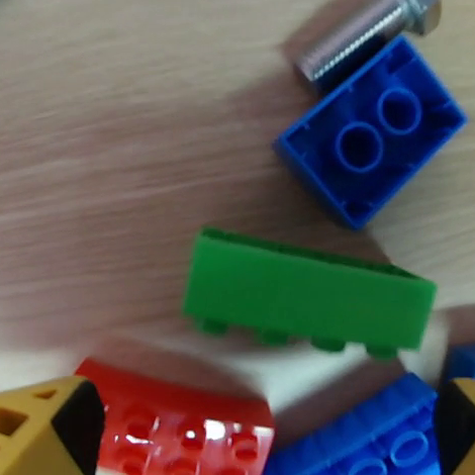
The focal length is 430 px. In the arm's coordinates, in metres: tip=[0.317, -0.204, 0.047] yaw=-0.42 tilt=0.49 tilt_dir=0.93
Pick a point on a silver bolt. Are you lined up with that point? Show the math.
Silver bolt: pixel (406, 3)
Where the gripper would land: (257, 350)
Error right in the image ~ 0.043 m
Error up in the image ~ 0.107 m
Image right, in the arm's axes = (cos(yaw), sin(yaw)) = (cos(-0.42), sin(-0.42)) = (0.913, -0.408)
Image up, in the arm's axes = (-sin(yaw), cos(yaw)) = (0.408, 0.913)
Move = error right * image right + error up * image up = 0.043 * (0.913, -0.408) + 0.107 * (0.408, 0.913) = (0.083, 0.080) m
Goal = tip + move = (0.317, -0.204) + (0.083, 0.080) = (0.400, -0.124) m
Length of the move = sqrt(0.083**2 + 0.080**2) = 0.115 m
Lined up (within 0.02 m)? 0.115 >= 0.02, so no
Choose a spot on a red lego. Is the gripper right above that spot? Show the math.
Red lego: pixel (170, 434)
Where the gripper would land: (257, 350)
Error right in the image ~ -0.028 m
Error up in the image ~ -0.021 m
Image right, in the arm's axes = (cos(yaw), sin(yaw)) = (cos(-0.42), sin(-0.42)) = (0.913, -0.408)
Image up, in the arm's axes = (-sin(yaw), cos(yaw)) = (0.408, 0.913)
Move = error right * image right + error up * image up = -0.028 * (0.913, -0.408) + (-0.021) * (0.408, 0.913) = (-0.034, -0.008) m
Goal = tip + move = (0.317, -0.204) + (-0.034, -0.008) = (0.283, -0.212) m
Length of the move = sqrt((-0.034)**2 + (-0.008)**2) = 0.035 m
Lined up (within 0.02 m)? 0.035 >= 0.02, so no
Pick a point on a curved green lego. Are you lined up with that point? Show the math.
Curved green lego: pixel (280, 291)
Where the gripper would land: (257, 350)
Error right in the image ~ 0.002 m
Error up in the image ~ 0.026 m
Image right, in the arm's axes = (cos(yaw), sin(yaw)) = (cos(-0.42), sin(-0.42)) = (0.913, -0.408)
Image up, in the arm's axes = (-sin(yaw), cos(yaw)) = (0.408, 0.913)
Move = error right * image right + error up * image up = 0.002 * (0.913, -0.408) + 0.026 * (0.408, 0.913) = (0.012, 0.023) m
Goal = tip + move = (0.317, -0.204) + (0.012, 0.023) = (0.329, -0.181) m
Length of the move = sqrt(0.012**2 + 0.023**2) = 0.026 m
Lined up (within 0.02 m)? 0.026 >= 0.02, so no
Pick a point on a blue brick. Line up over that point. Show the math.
Blue brick: pixel (378, 128)
Where the gripper would land: (257, 350)
Error right in the image ~ 0.031 m
Error up in the image ~ 0.068 m
Image right, in the arm's axes = (cos(yaw), sin(yaw)) = (cos(-0.42), sin(-0.42)) = (0.913, -0.408)
Image up, in the arm's axes = (-sin(yaw), cos(yaw)) = (0.408, 0.913)
Move = error right * image right + error up * image up = 0.031 * (0.913, -0.408) + 0.068 * (0.408, 0.913) = (0.056, 0.049) m
Goal = tip + move = (0.317, -0.204) + (0.056, 0.049) = (0.373, -0.155) m
Length of the move = sqrt(0.056**2 + 0.049**2) = 0.074 m
Lined up before moving (within 0.02 m)? 0.074 >= 0.02, so no
